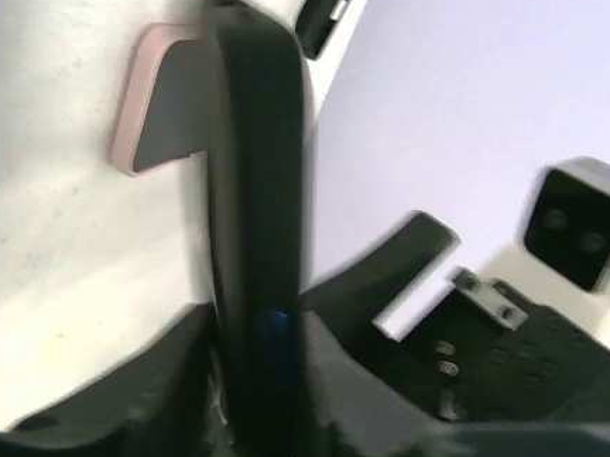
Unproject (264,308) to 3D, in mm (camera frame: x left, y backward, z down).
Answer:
(9, -117, 17)

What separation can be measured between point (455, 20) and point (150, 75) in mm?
481

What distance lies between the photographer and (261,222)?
0.370 ft

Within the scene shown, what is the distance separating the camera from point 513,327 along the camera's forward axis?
217 millimetres

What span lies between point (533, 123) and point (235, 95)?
615mm

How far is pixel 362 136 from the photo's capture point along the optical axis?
697 millimetres

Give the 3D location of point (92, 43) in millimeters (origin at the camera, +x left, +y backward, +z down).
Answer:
(84, -216, -73)

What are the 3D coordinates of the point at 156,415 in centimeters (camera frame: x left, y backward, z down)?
(2.2, -7.8, 2.7)

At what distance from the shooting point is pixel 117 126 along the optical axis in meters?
0.261

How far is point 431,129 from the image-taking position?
0.676 m

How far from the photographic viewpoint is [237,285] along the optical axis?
115 millimetres

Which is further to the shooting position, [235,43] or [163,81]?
[163,81]

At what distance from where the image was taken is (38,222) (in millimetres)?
238

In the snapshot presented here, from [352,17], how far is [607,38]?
0.273 m

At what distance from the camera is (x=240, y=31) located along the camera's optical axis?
10.7cm

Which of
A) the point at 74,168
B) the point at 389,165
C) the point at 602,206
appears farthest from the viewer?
the point at 389,165

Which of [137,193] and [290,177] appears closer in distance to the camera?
[290,177]

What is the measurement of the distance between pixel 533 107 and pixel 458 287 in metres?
0.477

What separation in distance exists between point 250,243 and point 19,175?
0.142m

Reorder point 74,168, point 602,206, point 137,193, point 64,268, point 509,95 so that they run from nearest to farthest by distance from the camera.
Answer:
point 602,206 → point 74,168 → point 64,268 → point 137,193 → point 509,95

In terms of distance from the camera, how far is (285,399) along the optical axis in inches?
4.89

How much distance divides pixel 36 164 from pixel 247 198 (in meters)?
0.146
